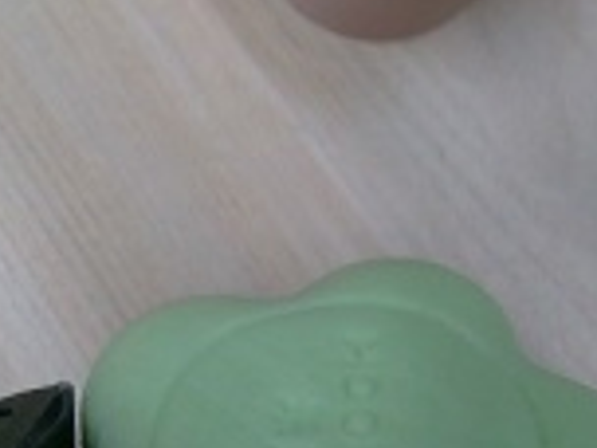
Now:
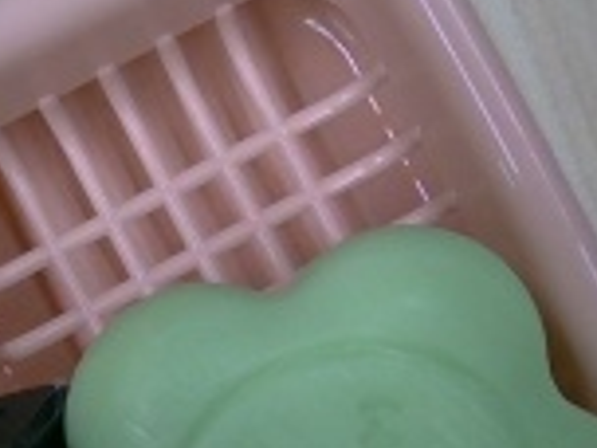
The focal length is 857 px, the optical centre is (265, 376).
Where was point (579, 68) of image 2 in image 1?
out of view
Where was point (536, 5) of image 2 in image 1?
out of view
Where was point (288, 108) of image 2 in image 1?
out of view
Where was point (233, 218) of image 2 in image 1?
out of view
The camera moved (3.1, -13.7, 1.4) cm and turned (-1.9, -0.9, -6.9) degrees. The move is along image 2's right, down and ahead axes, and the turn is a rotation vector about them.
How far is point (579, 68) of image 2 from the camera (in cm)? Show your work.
Same point in image 1: out of view, so can't triangulate
Depth: about 13.4 cm
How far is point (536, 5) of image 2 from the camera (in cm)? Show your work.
Same point in image 1: out of view, so can't triangulate
Depth: about 13.4 cm
